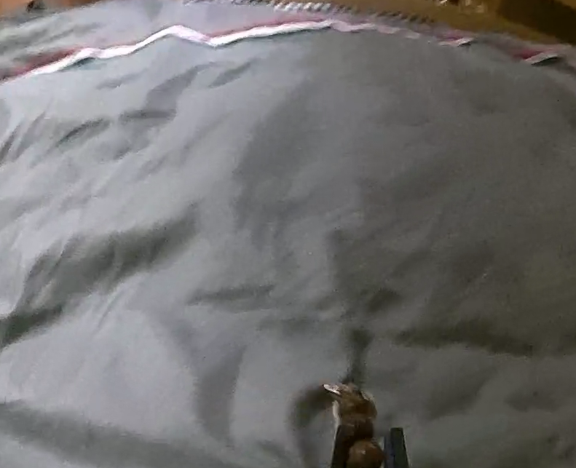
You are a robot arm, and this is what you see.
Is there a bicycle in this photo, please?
No, there isn't.
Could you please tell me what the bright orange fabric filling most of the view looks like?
The fabric filling most of the view is actually grey, and it looks wrinkled.
what is distance of pixel column 189, row 377 to the camera
Answer in mm.
155 millimetres
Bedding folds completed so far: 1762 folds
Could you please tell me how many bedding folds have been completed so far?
So far, 1762 folds have been completed.
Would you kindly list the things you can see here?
Wrinkled cloth with a pale trim, a small shiny brownish object, dark gripper tips
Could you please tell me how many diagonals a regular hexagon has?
A regular hexagon has nine diagonals.
